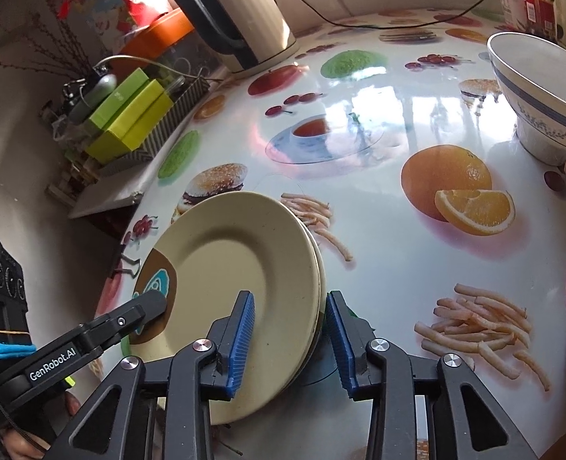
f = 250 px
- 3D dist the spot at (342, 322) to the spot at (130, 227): 32.1 cm.
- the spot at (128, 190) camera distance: 38.3 cm.
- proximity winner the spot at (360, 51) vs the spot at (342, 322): The spot at (342, 322).
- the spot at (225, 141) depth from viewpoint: 27.9 cm.
